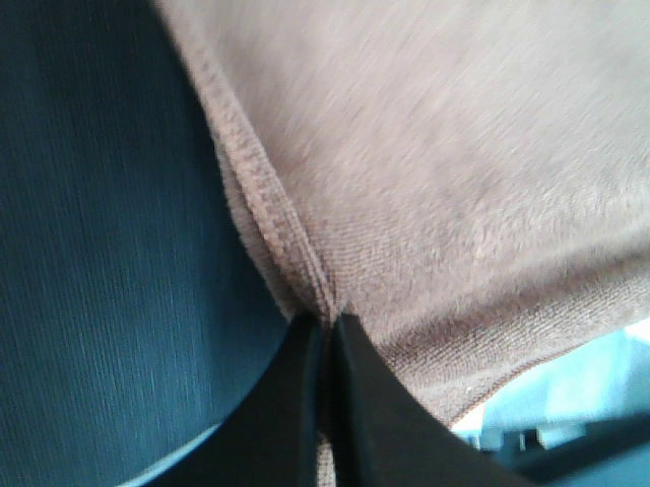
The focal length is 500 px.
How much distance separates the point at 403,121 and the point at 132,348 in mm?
120

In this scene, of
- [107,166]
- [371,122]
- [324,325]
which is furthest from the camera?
[371,122]

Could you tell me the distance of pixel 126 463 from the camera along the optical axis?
0.176 metres

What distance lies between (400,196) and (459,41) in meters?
0.061

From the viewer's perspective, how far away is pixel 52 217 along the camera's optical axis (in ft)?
0.465

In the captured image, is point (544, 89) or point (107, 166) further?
point (544, 89)

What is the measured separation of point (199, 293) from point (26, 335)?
0.051 m

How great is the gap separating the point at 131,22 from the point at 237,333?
4.27 inches

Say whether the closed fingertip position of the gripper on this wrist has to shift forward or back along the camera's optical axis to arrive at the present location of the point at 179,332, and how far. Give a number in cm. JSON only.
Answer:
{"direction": "forward", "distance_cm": 5.2}

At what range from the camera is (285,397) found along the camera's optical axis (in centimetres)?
8.1

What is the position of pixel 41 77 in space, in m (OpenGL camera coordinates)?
(-0.073, 0.037, -0.131)

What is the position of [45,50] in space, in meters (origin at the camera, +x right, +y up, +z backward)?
(-0.071, 0.044, -0.130)

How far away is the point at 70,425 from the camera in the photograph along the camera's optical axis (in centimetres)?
16.2

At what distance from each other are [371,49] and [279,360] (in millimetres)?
116

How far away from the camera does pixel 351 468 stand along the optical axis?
0.233 feet

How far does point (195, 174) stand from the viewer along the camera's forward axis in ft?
0.524

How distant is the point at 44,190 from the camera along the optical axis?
13.9 centimetres

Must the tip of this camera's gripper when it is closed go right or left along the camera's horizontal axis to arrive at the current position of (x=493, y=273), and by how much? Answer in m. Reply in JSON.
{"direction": "right", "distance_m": 0.065}

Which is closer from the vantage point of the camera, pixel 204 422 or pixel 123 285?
pixel 123 285

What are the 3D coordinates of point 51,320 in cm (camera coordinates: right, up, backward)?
(-8.0, -2.9, -14.9)

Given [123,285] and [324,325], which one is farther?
[123,285]

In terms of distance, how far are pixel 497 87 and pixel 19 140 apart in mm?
159

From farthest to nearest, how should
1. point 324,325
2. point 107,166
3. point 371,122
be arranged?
point 371,122 → point 107,166 → point 324,325

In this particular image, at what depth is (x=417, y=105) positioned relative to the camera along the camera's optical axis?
179 mm

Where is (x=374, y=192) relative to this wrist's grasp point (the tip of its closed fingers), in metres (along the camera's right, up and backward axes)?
(0.018, 0.042, -0.052)

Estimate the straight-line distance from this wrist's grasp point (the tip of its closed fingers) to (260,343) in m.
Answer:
0.076

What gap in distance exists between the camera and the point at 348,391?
84mm
